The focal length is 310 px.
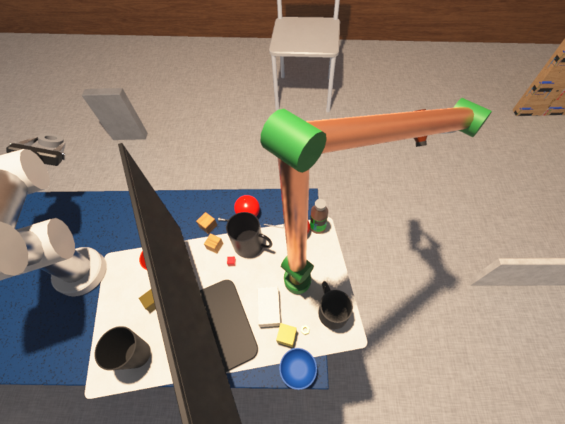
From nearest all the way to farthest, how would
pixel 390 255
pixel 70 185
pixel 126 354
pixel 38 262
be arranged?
pixel 38 262 < pixel 126 354 < pixel 390 255 < pixel 70 185

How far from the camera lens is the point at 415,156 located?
2.06 meters

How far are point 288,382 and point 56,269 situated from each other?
0.64 metres

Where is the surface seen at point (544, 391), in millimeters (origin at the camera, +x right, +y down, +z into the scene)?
(1136, 775, 1351)

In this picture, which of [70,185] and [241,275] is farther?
[70,185]

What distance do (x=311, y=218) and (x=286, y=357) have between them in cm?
36.4

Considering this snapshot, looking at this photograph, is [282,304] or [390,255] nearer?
[282,304]

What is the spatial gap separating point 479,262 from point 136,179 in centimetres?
173.8

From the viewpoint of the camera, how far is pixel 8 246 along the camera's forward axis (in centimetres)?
57.7

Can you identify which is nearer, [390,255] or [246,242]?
[246,242]

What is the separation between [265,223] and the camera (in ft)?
3.17

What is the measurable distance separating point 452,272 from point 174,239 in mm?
1490

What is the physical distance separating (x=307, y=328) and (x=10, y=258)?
0.64m

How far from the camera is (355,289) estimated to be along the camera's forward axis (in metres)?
1.62

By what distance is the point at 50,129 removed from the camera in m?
2.34

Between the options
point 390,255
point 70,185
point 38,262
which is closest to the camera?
point 38,262

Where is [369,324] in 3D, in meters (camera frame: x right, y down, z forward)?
(0.423, 0.550, 1.524)

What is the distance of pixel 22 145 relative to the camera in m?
0.87

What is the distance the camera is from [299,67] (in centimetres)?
260.4

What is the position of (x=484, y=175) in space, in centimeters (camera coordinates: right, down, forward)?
(126.7, -22.8, 195.3)

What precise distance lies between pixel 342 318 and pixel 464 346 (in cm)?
101.4

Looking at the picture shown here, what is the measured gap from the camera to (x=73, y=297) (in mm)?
870

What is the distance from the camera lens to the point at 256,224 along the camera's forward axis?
35.26 inches
